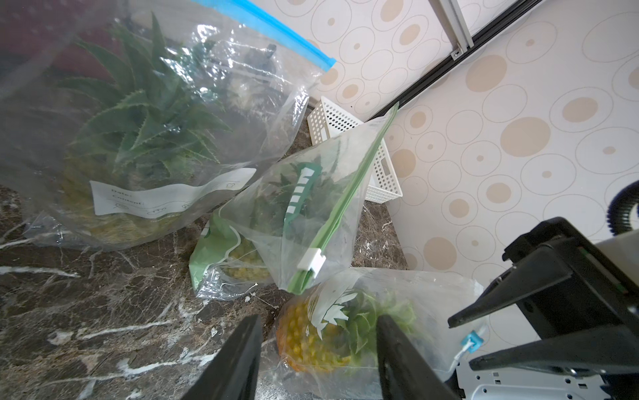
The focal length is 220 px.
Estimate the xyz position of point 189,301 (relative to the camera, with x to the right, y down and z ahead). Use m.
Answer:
(-0.176, 0.133, 0.310)

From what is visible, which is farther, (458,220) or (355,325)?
(458,220)

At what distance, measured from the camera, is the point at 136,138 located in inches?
5.47

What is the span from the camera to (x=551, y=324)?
0.554 feet

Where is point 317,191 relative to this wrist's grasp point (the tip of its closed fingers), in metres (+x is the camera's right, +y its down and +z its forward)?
(0.001, -0.057, 0.086)

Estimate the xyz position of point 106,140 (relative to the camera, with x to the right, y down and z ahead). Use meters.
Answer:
(-0.123, -0.033, 0.131)

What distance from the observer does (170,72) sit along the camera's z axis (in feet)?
0.410

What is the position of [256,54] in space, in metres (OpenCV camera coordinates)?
(-0.042, -0.093, 0.154)

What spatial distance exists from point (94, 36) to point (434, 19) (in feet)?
2.584

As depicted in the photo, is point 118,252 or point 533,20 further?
point 533,20

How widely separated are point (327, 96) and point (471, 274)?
0.725 m

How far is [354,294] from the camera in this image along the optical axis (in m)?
0.286

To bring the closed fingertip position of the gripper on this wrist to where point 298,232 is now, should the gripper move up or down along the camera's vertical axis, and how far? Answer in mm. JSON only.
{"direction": "up", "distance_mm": 28}

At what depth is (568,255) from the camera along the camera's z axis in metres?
0.151

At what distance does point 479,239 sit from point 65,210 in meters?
0.887

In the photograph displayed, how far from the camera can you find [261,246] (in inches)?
7.16

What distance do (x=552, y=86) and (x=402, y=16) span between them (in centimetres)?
44.3

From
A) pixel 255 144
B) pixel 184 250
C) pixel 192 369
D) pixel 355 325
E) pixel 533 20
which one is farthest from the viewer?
pixel 533 20

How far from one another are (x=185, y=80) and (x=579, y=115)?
2.863ft

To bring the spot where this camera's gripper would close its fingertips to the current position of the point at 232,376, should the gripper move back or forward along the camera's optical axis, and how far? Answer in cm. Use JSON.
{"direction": "back", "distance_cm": 3.0}

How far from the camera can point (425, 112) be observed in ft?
2.724

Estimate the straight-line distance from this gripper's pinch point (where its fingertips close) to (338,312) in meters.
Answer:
0.199

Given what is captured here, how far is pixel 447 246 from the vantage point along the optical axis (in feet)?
2.499

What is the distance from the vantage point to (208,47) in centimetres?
13.0

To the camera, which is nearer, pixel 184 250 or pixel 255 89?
pixel 255 89

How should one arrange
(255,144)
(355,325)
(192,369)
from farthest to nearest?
(192,369) > (355,325) > (255,144)
